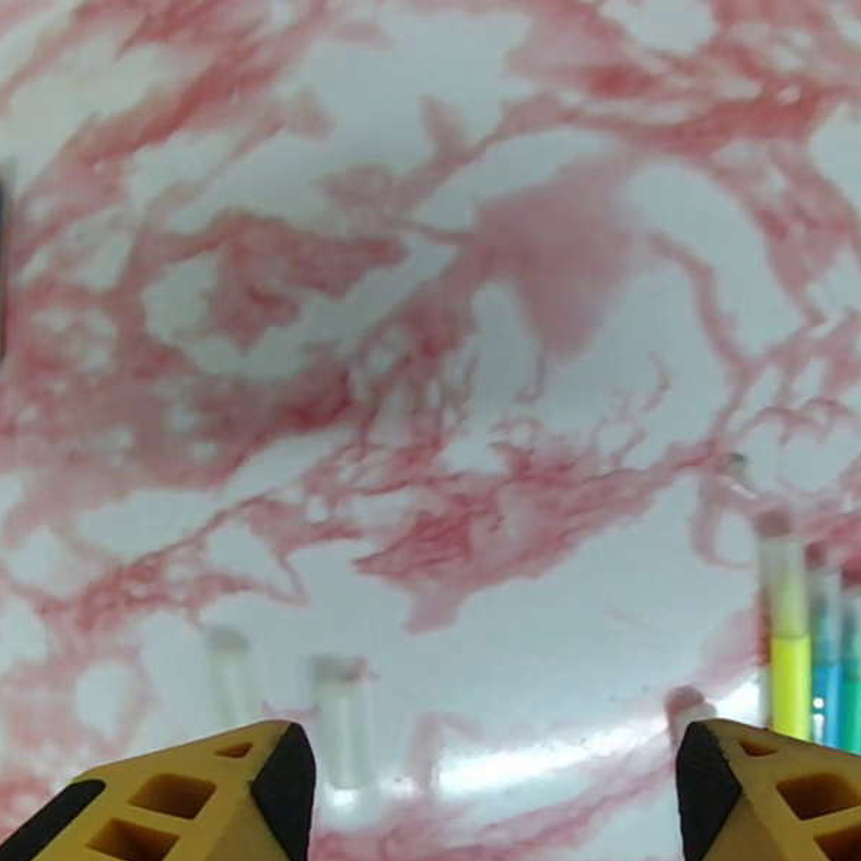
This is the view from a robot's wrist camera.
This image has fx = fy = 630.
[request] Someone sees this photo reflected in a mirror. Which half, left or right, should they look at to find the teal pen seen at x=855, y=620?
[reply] left
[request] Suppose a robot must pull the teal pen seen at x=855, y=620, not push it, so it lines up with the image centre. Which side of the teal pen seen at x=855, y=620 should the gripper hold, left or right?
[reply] left
